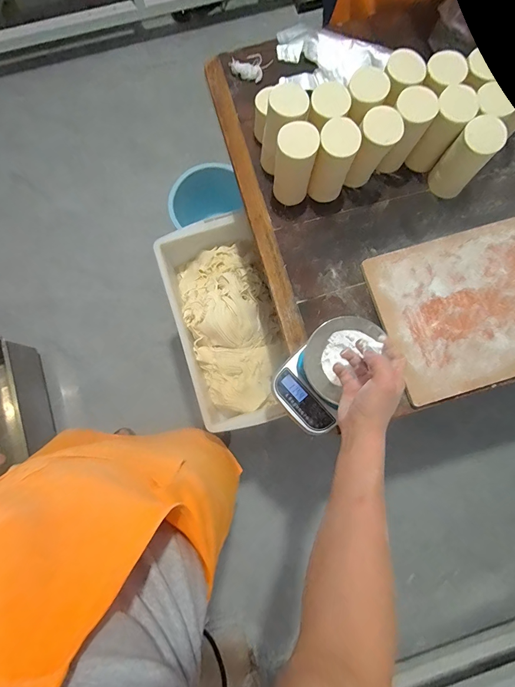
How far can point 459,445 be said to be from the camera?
135.9 centimetres

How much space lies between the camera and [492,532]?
1.318 m

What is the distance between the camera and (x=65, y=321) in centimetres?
150.1

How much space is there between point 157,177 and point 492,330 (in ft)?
5.013

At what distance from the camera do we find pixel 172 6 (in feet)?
5.354

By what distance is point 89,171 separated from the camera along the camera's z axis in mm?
1586

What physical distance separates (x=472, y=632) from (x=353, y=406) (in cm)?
131.4

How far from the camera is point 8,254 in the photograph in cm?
155.1

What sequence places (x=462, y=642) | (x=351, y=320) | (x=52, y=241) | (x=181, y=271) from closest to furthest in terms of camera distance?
1. (x=351, y=320)
2. (x=181, y=271)
3. (x=462, y=642)
4. (x=52, y=241)

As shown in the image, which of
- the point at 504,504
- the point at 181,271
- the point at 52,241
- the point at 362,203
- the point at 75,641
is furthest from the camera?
the point at 52,241

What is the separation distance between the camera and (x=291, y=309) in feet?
2.223

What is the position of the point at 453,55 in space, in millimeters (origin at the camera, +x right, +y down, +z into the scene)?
(358, -525, 624)

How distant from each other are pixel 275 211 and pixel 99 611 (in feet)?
2.240

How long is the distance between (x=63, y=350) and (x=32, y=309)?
0.848 feet

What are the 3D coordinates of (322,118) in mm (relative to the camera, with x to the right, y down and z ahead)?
(114, -396, 601)

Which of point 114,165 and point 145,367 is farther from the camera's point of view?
point 114,165

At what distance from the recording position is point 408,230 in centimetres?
70.5

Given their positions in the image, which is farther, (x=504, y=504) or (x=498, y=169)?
(x=504, y=504)

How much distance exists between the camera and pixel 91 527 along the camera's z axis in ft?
0.975

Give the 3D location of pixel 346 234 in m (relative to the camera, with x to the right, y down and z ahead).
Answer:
(0.185, -0.225, 0.709)

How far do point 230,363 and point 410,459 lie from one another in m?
0.982

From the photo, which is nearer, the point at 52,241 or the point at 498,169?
the point at 498,169

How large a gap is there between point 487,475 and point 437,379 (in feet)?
3.483
